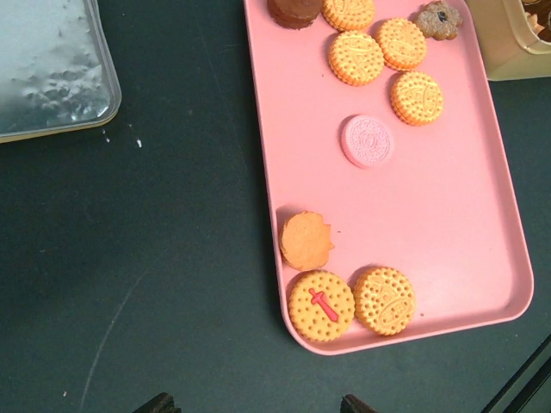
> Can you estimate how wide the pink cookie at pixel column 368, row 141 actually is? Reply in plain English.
A gripper closing on the pink cookie at pixel column 368, row 141 needs an opening of about 1.7 inches.
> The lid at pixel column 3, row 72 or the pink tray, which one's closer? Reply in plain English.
Between the pink tray and the lid at pixel column 3, row 72, the one closer to the camera is the lid.
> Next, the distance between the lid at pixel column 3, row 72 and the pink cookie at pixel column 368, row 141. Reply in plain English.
The lid at pixel column 3, row 72 and the pink cookie at pixel column 368, row 141 are 10.3 inches apart.
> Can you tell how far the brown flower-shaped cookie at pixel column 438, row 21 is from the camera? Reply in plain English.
The camera's distance to the brown flower-shaped cookie at pixel column 438, row 21 comes out to 13.2 inches.
